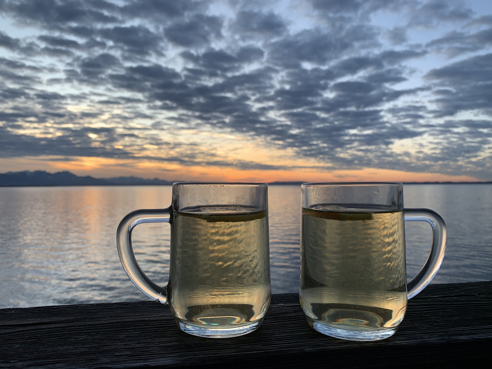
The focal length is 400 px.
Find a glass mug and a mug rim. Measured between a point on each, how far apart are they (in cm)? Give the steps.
Glass mug: pixel (359, 258), depth ≈ 27.3 cm
Mug rim: pixel (351, 184), depth ≈ 29.4 cm
Gap across the image ≈ 5.1 cm
Depth gap = 29.4 - 27.3 = 2.1 cm
Total distance = √(gap across the image² + depth gap²) = √(5.1² + 2.1²) = 5.5 cm
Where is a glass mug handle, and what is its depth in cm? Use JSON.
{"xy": [130, 254], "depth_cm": 29.0}
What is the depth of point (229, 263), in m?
0.28
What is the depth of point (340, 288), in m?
0.28
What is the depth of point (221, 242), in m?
0.28
